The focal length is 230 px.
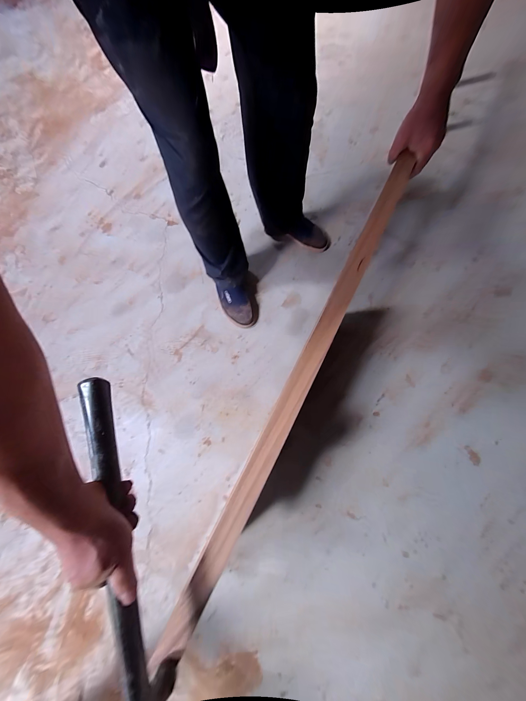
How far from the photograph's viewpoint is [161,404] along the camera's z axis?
75.2 cm

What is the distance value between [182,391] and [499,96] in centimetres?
184.4

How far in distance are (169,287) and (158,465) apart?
61.4 cm

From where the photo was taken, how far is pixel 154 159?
1.036 metres

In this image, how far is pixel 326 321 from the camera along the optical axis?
395 millimetres

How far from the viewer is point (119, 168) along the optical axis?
1030 millimetres

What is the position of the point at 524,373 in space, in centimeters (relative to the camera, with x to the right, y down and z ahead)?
(88.2, 7.7, 76.9)

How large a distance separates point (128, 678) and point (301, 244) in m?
1.007

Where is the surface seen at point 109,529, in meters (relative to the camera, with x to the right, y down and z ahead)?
(-0.169, 0.198, 0.252)

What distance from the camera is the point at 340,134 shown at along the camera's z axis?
1001 millimetres

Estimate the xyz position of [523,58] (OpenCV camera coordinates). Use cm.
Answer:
(120.8, -135.9, 105.8)

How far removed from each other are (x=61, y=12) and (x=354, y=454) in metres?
2.796

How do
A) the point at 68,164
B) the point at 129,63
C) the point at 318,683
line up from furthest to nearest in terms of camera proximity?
1. the point at 68,164
2. the point at 318,683
3. the point at 129,63

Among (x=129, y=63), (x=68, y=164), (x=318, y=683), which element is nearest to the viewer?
(x=129, y=63)

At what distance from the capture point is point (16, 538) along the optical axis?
0.652m

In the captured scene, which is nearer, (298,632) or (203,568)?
(203,568)

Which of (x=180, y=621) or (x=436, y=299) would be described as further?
(x=436, y=299)

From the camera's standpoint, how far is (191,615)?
314mm

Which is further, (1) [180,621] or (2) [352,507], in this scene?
(2) [352,507]

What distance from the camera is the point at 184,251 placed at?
0.897 meters

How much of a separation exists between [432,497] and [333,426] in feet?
1.052

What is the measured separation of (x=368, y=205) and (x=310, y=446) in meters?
0.948

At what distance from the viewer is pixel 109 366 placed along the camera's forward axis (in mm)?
779
